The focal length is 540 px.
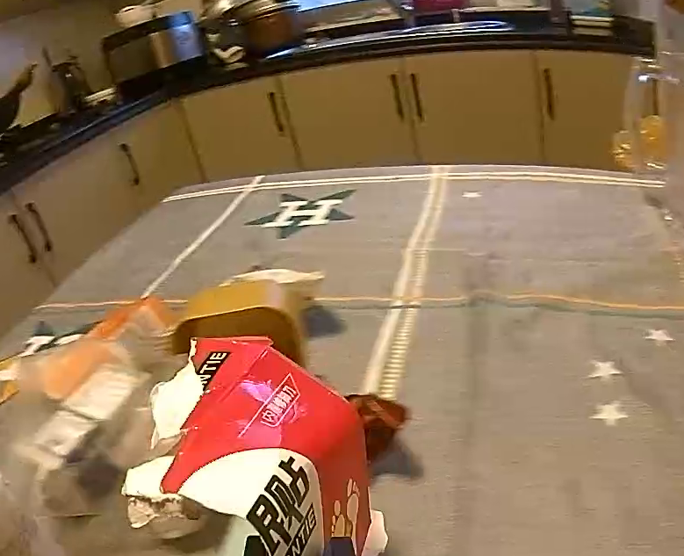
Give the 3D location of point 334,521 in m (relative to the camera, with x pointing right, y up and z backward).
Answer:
(-0.001, -0.058, -0.121)

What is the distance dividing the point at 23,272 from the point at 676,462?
4.055 feet

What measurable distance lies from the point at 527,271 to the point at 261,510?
30.5 cm

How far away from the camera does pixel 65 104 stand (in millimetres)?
1727

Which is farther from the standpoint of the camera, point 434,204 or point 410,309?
point 434,204

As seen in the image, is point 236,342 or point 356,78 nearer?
point 236,342

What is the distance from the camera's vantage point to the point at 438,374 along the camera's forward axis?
0.280 m

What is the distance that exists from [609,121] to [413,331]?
1.323 meters

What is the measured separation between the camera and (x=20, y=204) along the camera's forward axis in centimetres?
107.3

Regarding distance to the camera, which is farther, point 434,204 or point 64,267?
point 64,267

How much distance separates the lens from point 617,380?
0.254 m

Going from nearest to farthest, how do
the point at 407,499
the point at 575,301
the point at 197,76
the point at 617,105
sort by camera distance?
the point at 407,499 < the point at 575,301 < the point at 617,105 < the point at 197,76

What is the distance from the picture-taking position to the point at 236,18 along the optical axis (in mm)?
1810

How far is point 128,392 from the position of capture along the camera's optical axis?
0.830 feet

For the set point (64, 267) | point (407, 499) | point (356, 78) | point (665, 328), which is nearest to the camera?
point (407, 499)

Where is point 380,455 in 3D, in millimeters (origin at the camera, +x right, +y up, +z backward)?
(18, -80, -236)

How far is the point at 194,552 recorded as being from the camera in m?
0.200

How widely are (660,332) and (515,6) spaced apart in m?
1.829

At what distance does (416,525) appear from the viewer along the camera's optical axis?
19.9cm

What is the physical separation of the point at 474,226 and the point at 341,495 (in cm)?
34.4

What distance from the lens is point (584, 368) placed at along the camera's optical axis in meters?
0.267

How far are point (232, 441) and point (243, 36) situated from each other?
201.3 centimetres

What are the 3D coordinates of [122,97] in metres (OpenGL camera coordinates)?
(-0.709, 0.646, -1.653)
